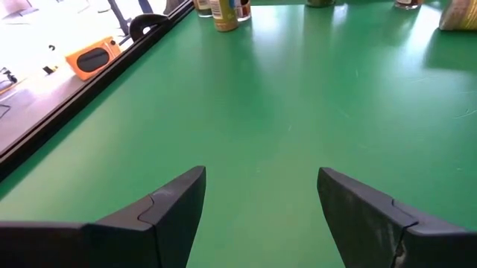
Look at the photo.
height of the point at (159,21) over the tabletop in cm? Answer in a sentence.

Its height is 2.1 cm.

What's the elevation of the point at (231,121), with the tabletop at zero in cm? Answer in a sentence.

Its height is 0.0 cm.

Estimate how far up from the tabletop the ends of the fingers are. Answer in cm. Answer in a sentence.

I'd estimate 9.5 cm.

